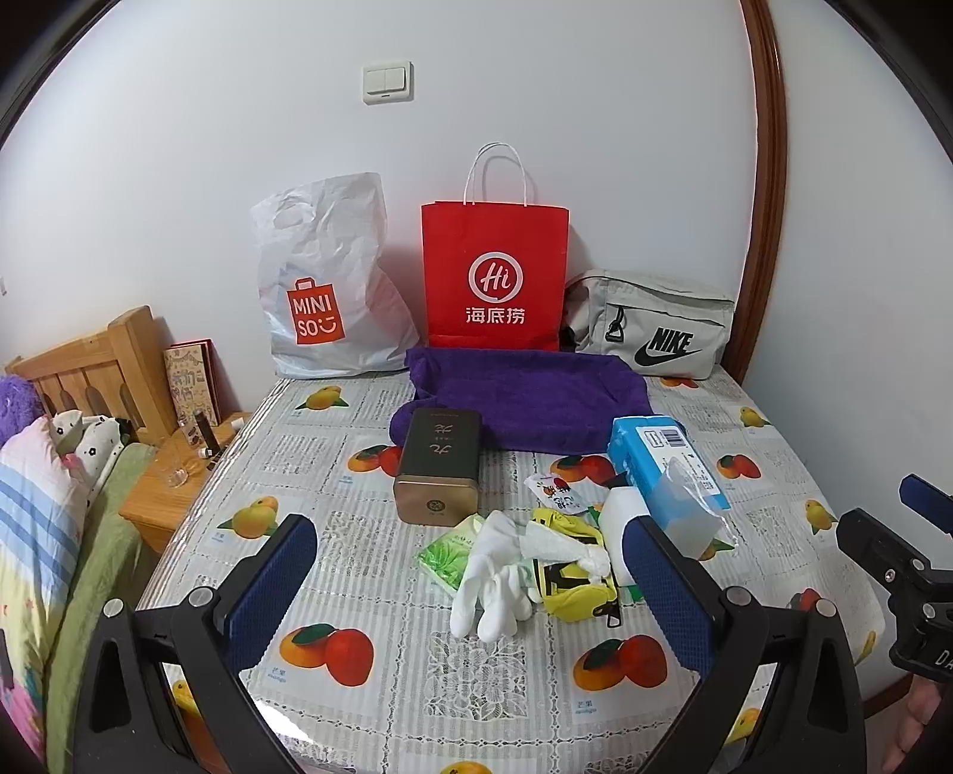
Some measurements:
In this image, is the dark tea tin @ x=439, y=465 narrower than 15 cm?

yes

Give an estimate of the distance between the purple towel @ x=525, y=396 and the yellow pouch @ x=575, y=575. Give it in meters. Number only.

0.311

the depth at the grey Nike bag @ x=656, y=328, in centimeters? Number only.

57.1

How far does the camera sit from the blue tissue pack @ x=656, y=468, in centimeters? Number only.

34.6

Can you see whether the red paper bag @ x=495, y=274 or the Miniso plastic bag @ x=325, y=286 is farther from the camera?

red paper bag

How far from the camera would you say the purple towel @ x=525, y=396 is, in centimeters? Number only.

54.9

